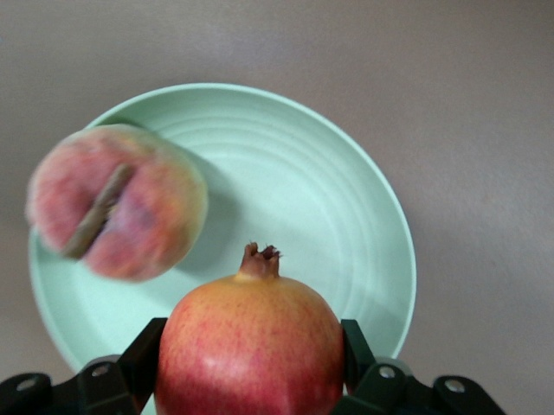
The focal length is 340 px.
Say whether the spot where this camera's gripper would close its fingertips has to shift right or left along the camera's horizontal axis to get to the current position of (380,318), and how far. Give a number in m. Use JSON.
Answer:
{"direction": "right", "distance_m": 0.070}

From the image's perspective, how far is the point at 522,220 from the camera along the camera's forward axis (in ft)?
0.634

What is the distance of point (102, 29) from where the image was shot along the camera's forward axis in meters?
0.189

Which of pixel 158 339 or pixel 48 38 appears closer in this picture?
pixel 158 339

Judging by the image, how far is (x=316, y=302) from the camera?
0.134 metres

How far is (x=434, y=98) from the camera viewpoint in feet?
0.599

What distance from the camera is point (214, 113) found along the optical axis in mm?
182

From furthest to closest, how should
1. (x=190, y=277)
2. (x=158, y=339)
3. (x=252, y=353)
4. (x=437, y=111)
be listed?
(x=190, y=277), (x=437, y=111), (x=158, y=339), (x=252, y=353)

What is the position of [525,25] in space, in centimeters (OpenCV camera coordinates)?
(12.7, -9.5, 17.2)

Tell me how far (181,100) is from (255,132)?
0.043m

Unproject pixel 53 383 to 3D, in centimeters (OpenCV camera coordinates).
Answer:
(-17.0, 13.1, 25.0)

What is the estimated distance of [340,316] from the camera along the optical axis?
0.206m

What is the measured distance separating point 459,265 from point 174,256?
0.542 feet

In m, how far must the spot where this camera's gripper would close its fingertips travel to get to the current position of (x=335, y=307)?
0.062

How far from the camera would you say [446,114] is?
0.184 m

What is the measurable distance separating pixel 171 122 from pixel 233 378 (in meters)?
0.136

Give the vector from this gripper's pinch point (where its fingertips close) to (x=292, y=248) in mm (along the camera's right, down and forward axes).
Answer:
(19, -36, 38)

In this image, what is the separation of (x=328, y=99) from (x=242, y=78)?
50 mm

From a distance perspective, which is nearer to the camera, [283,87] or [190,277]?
[283,87]

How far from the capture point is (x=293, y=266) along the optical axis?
20.4 cm

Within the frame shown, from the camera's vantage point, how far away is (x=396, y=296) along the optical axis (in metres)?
0.188

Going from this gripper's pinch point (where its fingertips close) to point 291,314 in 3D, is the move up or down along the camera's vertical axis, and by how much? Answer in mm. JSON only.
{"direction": "up", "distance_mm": 21}

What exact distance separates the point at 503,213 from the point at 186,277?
19.4cm

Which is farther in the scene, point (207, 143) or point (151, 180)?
point (207, 143)

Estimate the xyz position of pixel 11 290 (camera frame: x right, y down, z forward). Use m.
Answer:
(-0.188, 0.057, 0.233)

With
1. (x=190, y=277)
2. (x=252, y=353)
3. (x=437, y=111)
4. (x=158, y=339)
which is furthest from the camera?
(x=190, y=277)

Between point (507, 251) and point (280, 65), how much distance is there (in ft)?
0.565
